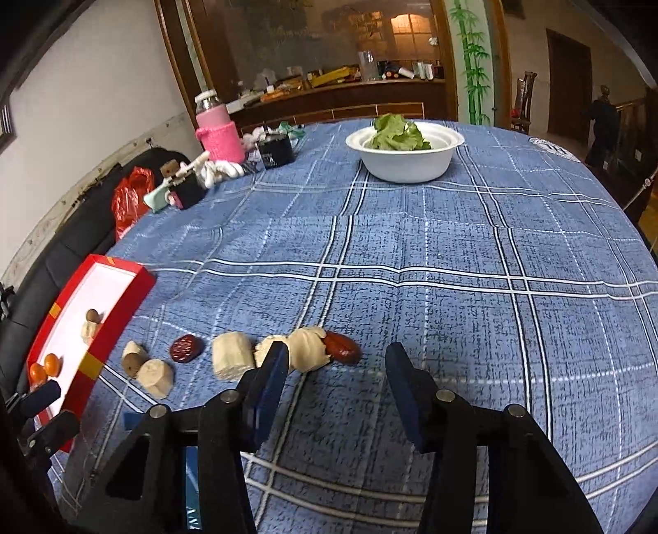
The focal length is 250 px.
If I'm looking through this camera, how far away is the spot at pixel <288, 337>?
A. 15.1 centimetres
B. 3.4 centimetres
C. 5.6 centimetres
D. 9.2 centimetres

A

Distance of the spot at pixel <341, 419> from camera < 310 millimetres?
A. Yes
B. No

A

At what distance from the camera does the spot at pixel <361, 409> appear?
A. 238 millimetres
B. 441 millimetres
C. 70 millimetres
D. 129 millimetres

D

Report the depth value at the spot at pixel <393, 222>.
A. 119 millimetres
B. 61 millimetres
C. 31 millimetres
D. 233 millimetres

D

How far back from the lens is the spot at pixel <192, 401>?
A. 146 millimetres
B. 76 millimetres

A

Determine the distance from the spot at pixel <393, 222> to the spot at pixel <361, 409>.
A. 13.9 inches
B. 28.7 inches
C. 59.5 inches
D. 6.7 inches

D

